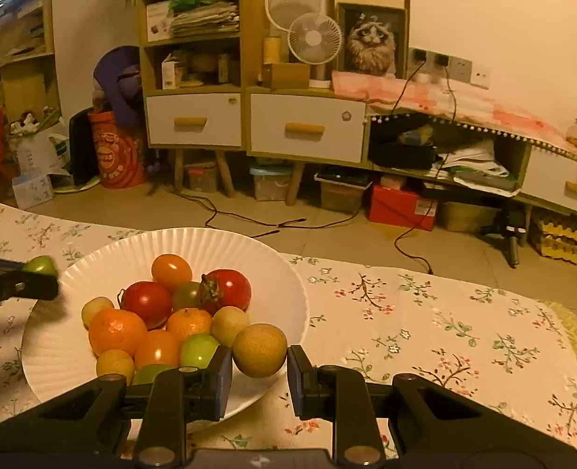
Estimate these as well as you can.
- Please compare the white fluted plate at (x=210, y=243) and the floral tablecloth at (x=449, y=330) and say which is nearer to the camera.
- the floral tablecloth
- Please compare the brown round fruit at (x=260, y=349) and pixel (x=106, y=33) and say which is nearer to the camera.
- the brown round fruit at (x=260, y=349)
- Please compare pixel (x=247, y=107) and pixel (x=349, y=410) and say which is nearer to the camera.
- pixel (x=349, y=410)
- Please compare pixel (x=246, y=98) and pixel (x=247, y=191) and say which is nearer to the camera.
- pixel (x=246, y=98)
